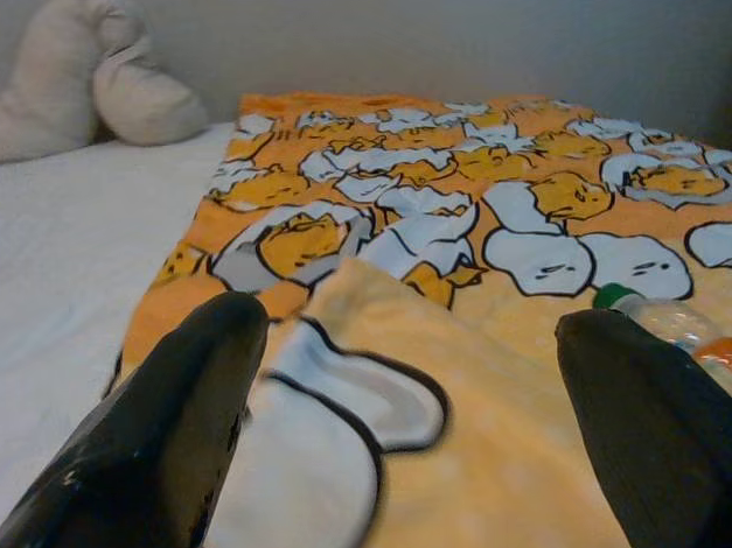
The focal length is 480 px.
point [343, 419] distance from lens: 9.2 in
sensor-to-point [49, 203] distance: 28.5 in
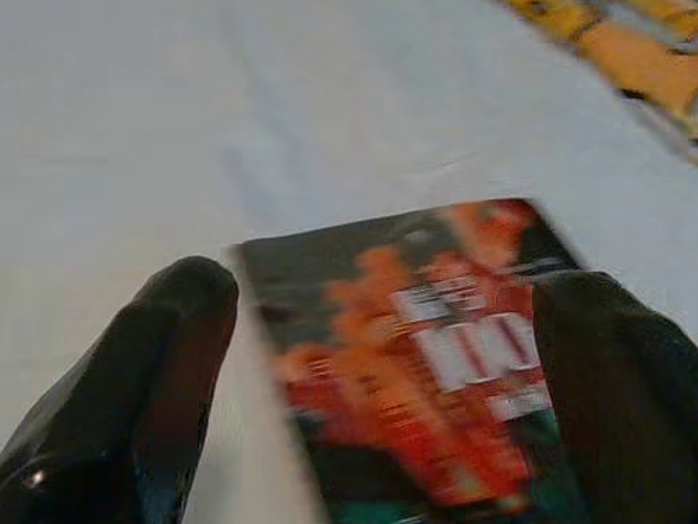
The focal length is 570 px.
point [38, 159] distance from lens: 10.0 in
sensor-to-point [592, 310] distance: 3.3 in
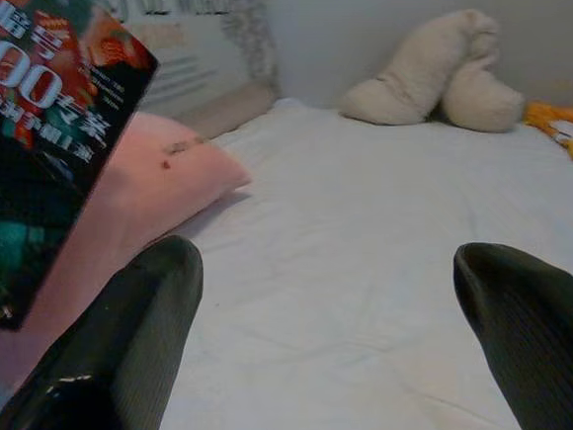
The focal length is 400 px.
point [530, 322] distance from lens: 2.8 in
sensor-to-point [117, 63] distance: 10.7 in
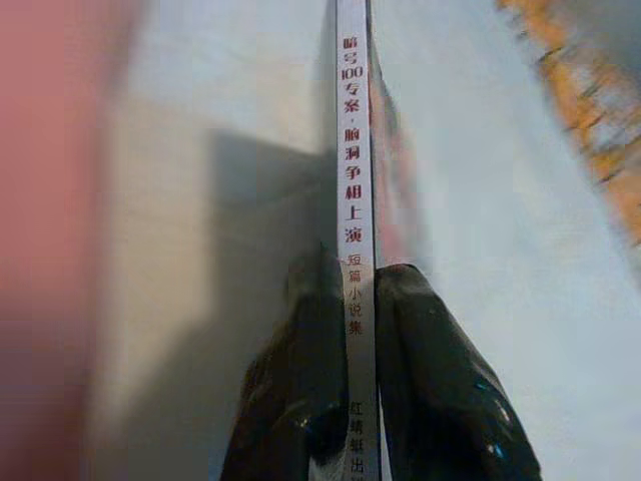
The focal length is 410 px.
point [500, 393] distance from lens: 2.5 in
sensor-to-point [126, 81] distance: 6.9 in
